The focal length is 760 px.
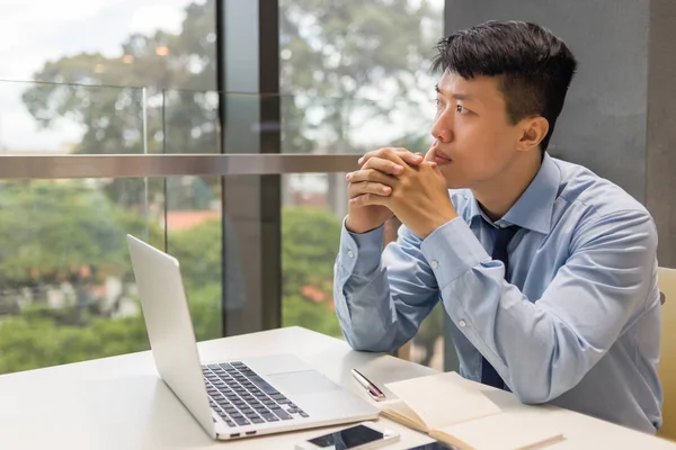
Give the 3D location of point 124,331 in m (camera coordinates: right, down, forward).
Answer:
(-0.75, 0.37, 2.68)

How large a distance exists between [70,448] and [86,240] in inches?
62.7

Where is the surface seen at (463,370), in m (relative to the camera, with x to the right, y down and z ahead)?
(0.24, 0.28, 1.47)

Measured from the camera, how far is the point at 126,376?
50.1 inches

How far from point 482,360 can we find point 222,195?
173cm

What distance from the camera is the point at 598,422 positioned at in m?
1.02

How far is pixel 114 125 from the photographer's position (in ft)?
7.83

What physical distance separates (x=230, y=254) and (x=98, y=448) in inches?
80.3

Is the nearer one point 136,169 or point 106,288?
point 136,169

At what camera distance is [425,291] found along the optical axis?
153cm

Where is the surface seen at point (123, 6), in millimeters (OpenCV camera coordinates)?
(-785, -802, 2797)

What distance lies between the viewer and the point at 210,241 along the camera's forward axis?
9.61 feet

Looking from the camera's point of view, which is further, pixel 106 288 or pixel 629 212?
pixel 106 288

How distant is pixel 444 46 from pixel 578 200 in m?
0.38

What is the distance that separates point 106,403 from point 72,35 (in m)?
1.93

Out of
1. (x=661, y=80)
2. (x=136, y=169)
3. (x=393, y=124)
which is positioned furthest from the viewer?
(x=393, y=124)

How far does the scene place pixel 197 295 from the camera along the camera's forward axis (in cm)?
289

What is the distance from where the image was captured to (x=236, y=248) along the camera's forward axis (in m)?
2.98

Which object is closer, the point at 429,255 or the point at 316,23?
the point at 429,255

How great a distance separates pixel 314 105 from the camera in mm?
2693

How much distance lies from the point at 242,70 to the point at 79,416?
211 centimetres

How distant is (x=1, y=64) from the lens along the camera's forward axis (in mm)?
2631

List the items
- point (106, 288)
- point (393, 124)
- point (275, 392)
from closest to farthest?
point (275, 392) → point (106, 288) → point (393, 124)
